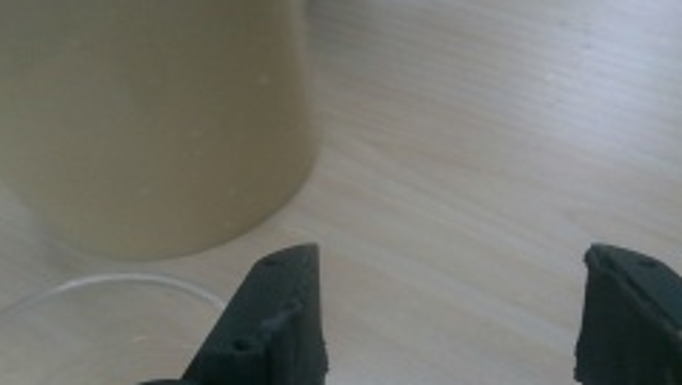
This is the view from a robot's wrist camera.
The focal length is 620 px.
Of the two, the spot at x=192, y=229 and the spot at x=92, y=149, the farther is the spot at x=192, y=229.
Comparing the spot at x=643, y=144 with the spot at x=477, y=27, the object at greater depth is the spot at x=477, y=27.
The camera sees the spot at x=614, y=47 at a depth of 326 mm.
